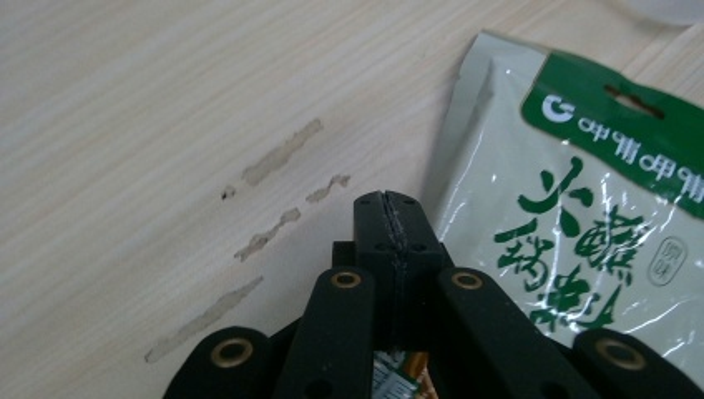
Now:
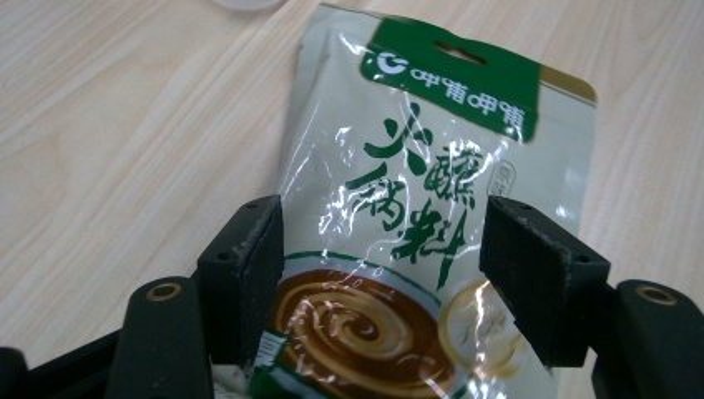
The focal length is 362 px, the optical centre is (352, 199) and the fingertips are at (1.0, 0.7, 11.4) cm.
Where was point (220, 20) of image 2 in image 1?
[625, 28]
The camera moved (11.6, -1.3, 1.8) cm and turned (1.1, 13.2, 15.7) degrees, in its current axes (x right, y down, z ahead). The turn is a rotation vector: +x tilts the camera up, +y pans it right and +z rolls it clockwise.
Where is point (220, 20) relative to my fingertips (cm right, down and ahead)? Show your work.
In image 1: (625, 28)
Lens distortion: small
Corrected for the turn = (625, 28) rotated by (-1.1, -13.2, -15.7) degrees = (465, 7)
Shift in x = 465 - 220 = 245 px
Pixels from centre = 465 - 352 = 113 px
Depth = (focal length * move right - pixels from centre * move ahead) / shift = (362 * 11.6 - 113 * 1.8) / 245 = (4199.2 - 203.4) / 245 = 3995.8 / 245 = 16.3 cm
Right of the camera = (x - centre x) * depth / focal length = (220 - 352) * 16.3 / 362 = -5.9 cm
Down from the camera = (y - centre y) * depth / focal length = (20 - 199) * 16.3 / 362 = -8.1 cm
From the fingertips = (right, down, depth) - fingertips = (-5.9, -8.1, 16.3) - (1.0, 0.7, 11.4) = (-6.9, -8.8, 4.9) cm
Would closing now pinch that exact spot? no
